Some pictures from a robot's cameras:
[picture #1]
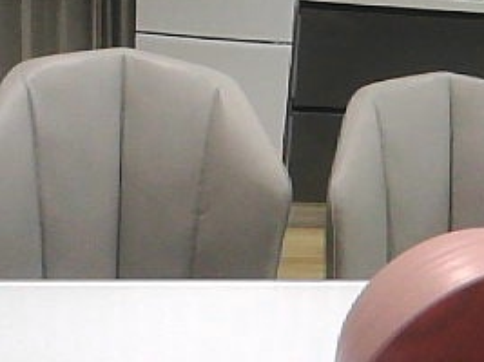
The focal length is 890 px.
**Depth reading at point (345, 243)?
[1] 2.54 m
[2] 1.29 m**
[2]

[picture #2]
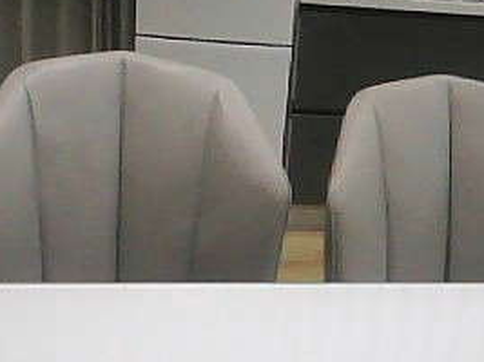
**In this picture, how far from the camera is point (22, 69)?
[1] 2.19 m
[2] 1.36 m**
[2]

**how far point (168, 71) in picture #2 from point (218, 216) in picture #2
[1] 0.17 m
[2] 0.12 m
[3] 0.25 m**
[3]

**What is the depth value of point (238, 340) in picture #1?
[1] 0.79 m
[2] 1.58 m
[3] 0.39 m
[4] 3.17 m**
[1]

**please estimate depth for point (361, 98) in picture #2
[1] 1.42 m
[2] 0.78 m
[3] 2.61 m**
[1]

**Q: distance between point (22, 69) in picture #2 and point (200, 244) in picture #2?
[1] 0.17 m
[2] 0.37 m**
[2]

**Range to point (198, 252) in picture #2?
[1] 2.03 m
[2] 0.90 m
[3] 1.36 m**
[3]

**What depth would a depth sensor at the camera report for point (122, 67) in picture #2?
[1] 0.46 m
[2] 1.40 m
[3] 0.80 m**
[2]

